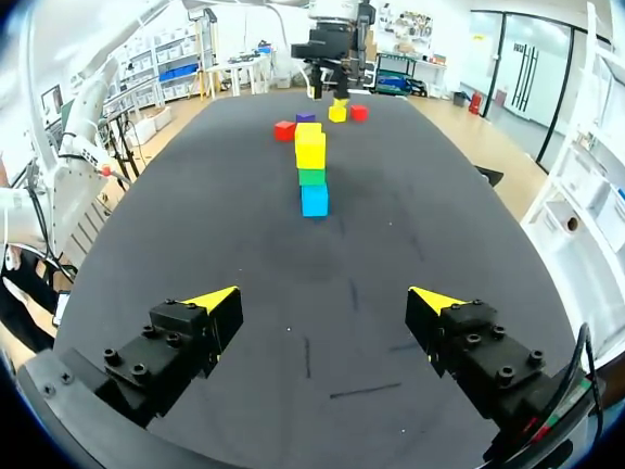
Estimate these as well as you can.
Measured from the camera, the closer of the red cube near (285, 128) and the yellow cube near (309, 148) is the yellow cube.
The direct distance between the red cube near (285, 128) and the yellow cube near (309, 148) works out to 20.7 cm.
